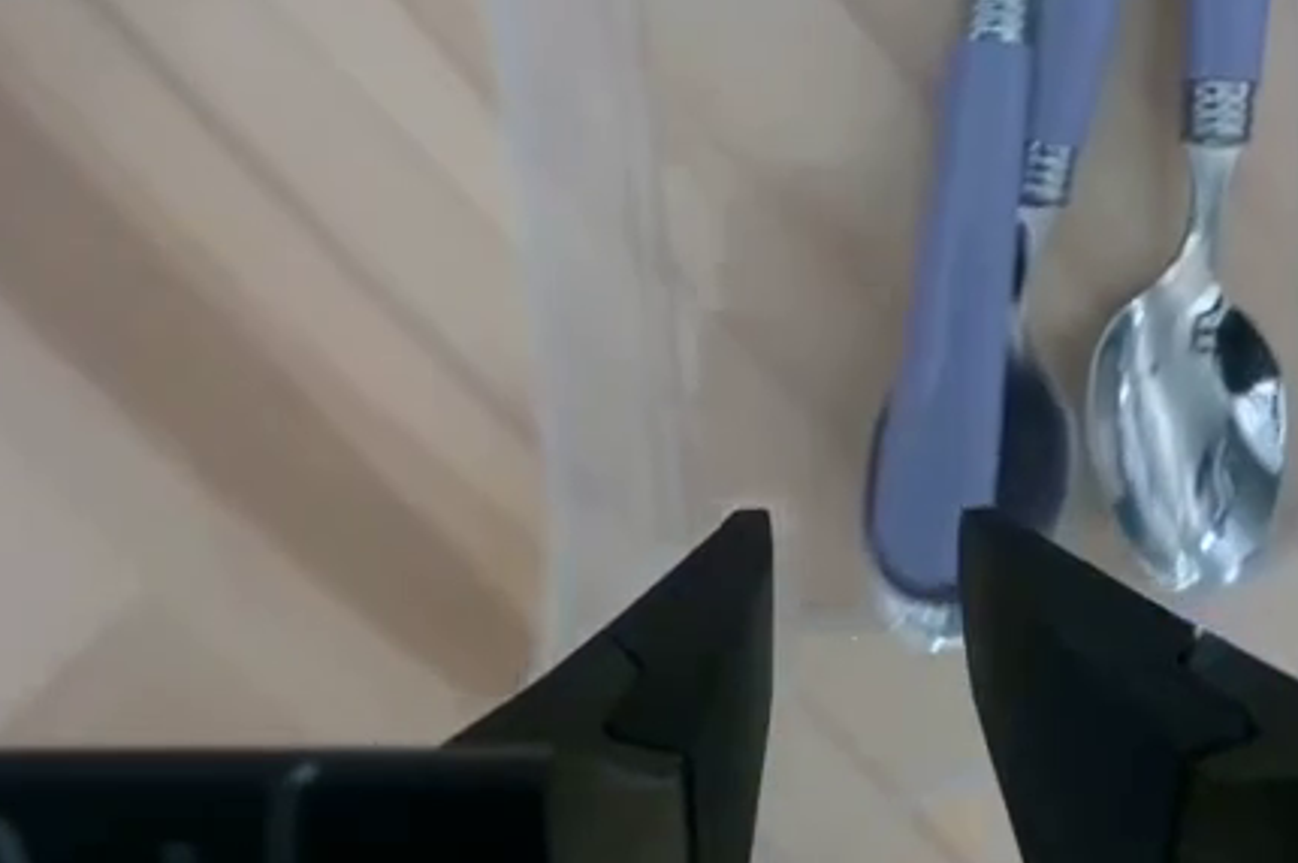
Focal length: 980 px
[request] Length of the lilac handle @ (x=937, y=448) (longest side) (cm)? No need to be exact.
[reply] Maybe 9 cm.
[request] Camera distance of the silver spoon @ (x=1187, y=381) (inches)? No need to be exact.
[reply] The camera is 7 in from the silver spoon @ (x=1187, y=381).
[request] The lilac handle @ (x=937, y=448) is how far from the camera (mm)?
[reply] Roughly 167 mm from the viewpoint.
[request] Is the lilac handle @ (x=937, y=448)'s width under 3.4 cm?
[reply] Yep
